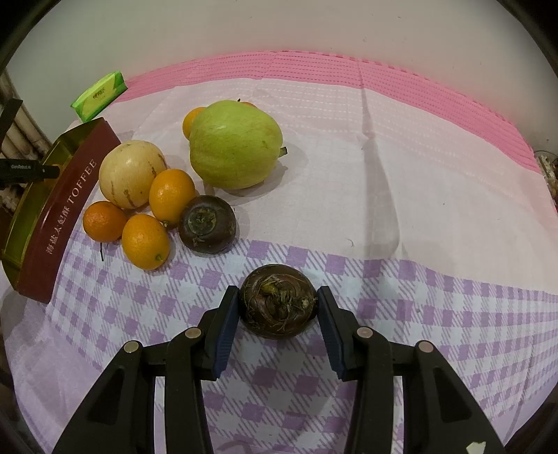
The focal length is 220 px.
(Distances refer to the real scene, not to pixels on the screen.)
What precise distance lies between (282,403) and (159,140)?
0.266 meters

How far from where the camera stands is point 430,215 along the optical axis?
14.1 centimetres

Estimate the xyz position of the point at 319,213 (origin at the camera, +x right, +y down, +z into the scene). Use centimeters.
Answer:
(2.9, -1.6, 14.8)

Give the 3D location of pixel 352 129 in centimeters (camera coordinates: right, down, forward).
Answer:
(7.3, -10.5, 18.4)

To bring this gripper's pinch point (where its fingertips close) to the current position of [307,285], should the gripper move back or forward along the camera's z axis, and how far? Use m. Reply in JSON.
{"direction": "back", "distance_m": 0.021}

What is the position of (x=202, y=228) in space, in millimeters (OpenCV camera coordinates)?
(-46, -5, 124)

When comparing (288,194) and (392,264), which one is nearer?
(392,264)

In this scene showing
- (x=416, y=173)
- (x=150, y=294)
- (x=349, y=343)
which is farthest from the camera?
(x=416, y=173)

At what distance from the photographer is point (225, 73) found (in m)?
0.264

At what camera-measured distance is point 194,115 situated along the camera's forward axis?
6.39 inches

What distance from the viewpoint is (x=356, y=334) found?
0.246 feet

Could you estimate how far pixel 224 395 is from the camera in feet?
0.329

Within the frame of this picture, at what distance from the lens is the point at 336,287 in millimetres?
126

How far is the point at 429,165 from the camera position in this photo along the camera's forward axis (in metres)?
0.164

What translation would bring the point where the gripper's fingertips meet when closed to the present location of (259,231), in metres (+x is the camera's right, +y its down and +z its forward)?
(-0.014, -0.040, 0.015)

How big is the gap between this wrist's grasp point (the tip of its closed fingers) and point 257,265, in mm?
24

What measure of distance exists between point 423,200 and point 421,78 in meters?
0.325

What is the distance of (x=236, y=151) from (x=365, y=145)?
123mm

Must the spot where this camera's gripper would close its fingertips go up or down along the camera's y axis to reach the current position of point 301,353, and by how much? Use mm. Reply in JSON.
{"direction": "down", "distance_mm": 31}

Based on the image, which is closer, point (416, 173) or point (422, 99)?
point (416, 173)

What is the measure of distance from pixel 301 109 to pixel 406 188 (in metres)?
0.138

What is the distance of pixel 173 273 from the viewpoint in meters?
0.134

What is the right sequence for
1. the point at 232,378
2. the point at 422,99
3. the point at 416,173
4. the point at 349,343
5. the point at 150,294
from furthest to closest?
the point at 422,99 > the point at 416,173 > the point at 150,294 > the point at 232,378 > the point at 349,343

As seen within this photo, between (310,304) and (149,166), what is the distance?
5.81 inches

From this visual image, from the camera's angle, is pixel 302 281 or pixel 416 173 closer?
pixel 302 281

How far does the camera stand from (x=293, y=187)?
0.158 metres

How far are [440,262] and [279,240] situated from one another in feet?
0.401
